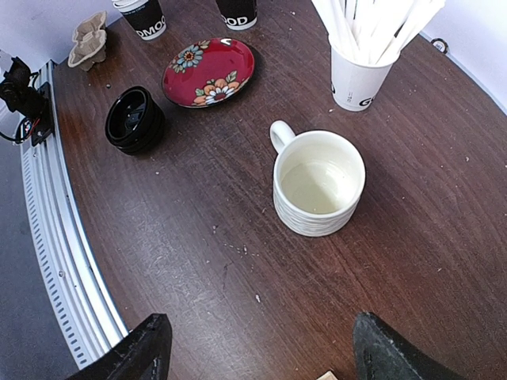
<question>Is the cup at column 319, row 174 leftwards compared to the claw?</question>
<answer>no</answer>
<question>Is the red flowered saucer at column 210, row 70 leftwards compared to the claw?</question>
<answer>yes</answer>
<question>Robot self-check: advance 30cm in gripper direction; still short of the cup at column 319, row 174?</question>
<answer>no</answer>
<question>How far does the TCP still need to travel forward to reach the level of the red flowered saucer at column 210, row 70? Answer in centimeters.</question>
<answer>about 39.7cm</answer>
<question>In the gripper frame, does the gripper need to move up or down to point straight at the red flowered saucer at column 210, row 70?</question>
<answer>up</answer>
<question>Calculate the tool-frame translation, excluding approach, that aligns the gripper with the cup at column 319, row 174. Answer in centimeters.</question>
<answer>right by 7.1cm / down by 2.4cm</answer>
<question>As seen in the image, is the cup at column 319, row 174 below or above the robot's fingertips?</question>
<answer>above</answer>
